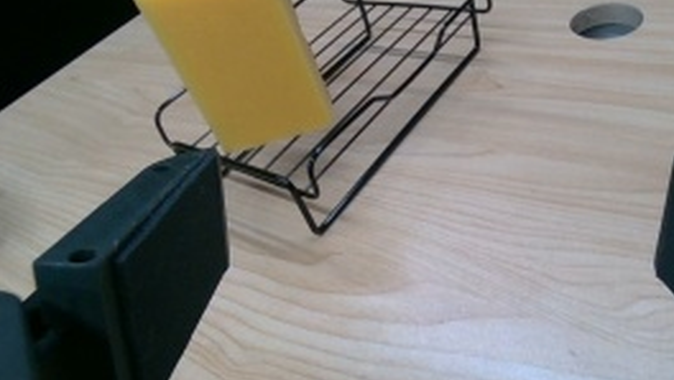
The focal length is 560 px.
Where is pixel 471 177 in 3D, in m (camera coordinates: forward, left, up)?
(0.313, -0.077, 0.007)

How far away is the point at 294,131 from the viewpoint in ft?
1.084

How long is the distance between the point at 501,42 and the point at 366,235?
19.5 centimetres

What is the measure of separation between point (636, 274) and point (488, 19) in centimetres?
26.1

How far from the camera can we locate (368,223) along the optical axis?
31.4 centimetres

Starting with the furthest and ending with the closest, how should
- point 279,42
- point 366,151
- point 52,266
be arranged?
point 366,151, point 279,42, point 52,266

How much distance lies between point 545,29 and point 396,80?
0.117 metres

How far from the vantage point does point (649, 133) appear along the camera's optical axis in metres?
0.288

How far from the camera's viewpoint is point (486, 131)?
335 mm

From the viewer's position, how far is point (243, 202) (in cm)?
36.6

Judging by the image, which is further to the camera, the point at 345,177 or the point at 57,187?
the point at 57,187

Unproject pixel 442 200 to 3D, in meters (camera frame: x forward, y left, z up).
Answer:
(0.307, -0.060, -0.006)

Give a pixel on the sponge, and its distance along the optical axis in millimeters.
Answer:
[231, 42], 292 millimeters

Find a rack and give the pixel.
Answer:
(351,95)

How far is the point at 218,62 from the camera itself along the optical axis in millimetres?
300

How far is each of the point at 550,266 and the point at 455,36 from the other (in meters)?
0.233

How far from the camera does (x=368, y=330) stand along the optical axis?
266 mm

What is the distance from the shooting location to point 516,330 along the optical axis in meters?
0.239

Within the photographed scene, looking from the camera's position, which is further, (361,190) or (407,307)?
(361,190)
